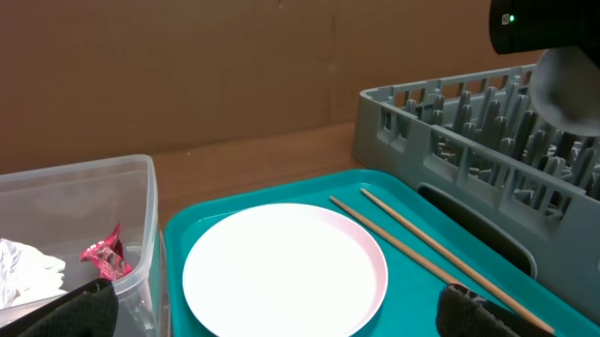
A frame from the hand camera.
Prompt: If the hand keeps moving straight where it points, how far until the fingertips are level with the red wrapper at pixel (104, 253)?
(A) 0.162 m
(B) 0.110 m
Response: A

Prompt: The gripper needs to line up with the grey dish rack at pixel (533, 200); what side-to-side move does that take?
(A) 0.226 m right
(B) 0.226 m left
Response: A

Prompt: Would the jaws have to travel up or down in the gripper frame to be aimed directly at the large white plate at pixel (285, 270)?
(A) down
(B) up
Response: A

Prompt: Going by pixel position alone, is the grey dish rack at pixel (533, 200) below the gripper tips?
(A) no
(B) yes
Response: A

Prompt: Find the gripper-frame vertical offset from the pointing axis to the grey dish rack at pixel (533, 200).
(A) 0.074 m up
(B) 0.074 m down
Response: B

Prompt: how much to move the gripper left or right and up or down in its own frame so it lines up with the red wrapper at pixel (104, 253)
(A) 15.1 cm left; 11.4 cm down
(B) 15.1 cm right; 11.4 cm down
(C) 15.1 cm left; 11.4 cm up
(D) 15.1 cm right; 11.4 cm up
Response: A

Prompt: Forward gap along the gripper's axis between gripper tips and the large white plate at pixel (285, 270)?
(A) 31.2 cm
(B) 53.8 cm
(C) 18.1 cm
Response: C

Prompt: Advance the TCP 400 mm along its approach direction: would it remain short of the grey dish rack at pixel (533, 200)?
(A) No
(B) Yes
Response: A

